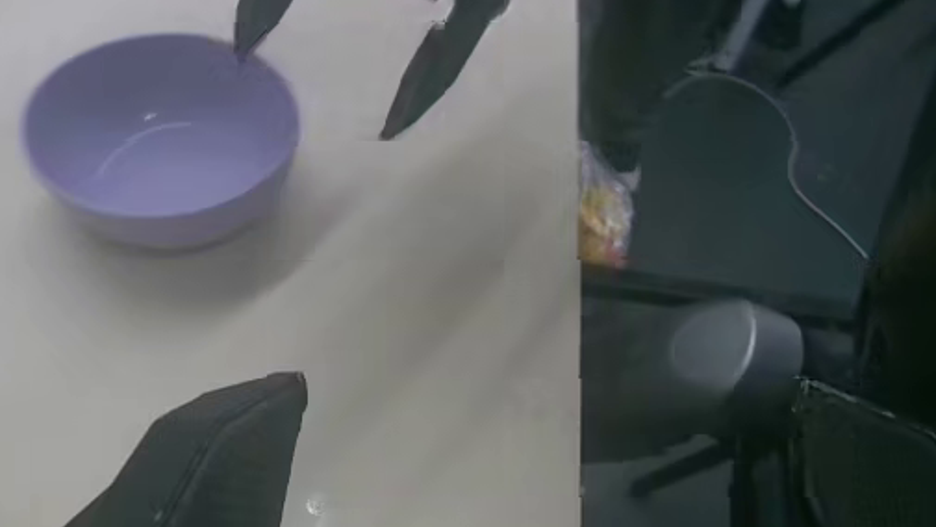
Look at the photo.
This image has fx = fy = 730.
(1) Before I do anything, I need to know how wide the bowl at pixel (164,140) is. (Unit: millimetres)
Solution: It measures about 125 millimetres.
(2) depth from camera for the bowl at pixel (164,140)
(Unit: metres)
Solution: The bowl at pixel (164,140) sits about 0.39 metres away.
